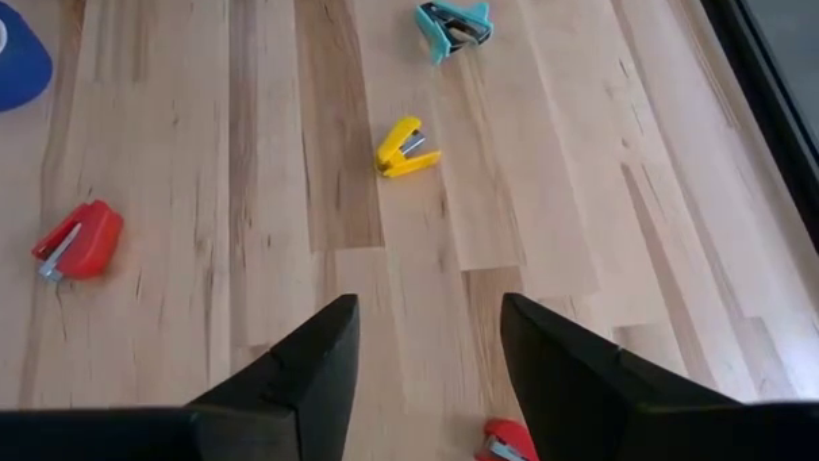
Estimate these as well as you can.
in the image, relative to the blue tape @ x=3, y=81, is the teal staple remover left or right? Answer: right
Looking at the photo, should the gripper move up or down to increase its distance from the blue tape? Answer: down
Which side of the yellow stapler is the blue tape on in the image, left or right? Answer: left
Up or down: where is the yellow stapler in the image relative to the teal staple remover? Answer: down
